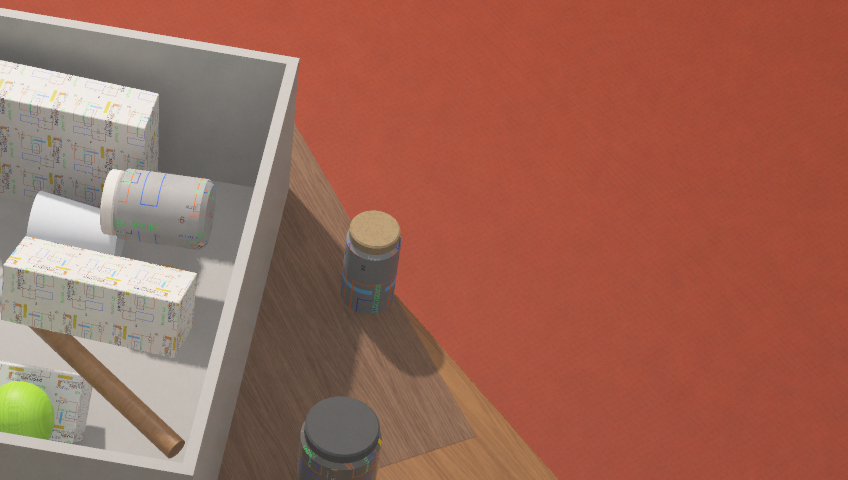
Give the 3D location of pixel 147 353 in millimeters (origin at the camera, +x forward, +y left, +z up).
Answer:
(2485, 315, -129)

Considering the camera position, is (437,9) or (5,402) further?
(437,9)

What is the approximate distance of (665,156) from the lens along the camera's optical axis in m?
3.681

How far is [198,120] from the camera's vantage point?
102.29 inches

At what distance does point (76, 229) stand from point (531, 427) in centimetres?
99.7

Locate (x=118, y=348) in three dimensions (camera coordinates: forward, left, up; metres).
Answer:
(2.485, 0.348, -0.124)

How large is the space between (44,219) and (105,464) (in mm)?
463

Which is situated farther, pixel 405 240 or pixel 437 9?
pixel 437 9

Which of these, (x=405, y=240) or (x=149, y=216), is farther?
(x=405, y=240)

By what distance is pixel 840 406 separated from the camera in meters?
3.359

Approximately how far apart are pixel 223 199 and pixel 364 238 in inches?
10.03

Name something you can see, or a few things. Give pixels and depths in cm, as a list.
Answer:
- box (98, 296): 226.8 cm

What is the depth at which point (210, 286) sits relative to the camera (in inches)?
100.79

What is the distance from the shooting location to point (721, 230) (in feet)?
11.747

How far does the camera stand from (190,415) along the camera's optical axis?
7.983ft

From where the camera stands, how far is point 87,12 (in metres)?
3.772

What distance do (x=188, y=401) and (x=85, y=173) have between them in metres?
0.312

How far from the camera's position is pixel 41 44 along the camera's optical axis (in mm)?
2540
